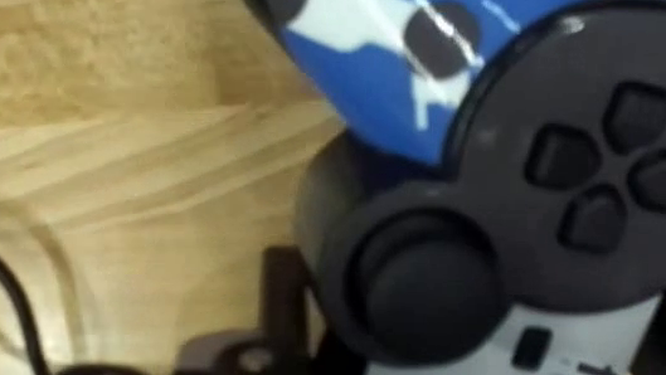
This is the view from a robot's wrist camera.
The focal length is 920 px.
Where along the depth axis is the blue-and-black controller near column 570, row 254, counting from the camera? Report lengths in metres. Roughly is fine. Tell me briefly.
Approximately 0.13 m.
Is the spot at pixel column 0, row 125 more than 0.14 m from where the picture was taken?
Yep
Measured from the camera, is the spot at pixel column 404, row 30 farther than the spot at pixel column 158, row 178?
Nope
